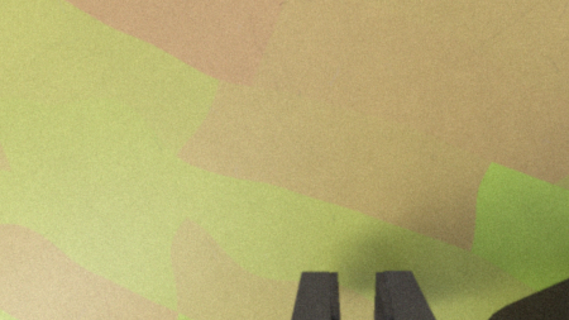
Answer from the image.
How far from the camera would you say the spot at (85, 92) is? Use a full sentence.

The distance from the camera to the spot at (85, 92) is 5.0 inches.

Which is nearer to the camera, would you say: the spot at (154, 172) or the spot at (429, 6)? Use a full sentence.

Of the spot at (154, 172) and the spot at (429, 6), the camera is closer to the spot at (429, 6).

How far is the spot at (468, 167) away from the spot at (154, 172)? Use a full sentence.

Measured in 3D, the distance from the spot at (468, 167) to the spot at (154, 172) is 3.7 inches.

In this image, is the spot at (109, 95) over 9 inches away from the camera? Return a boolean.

false

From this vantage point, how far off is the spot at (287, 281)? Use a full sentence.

Looking through the camera, the spot at (287, 281) is about 4.8 inches away.

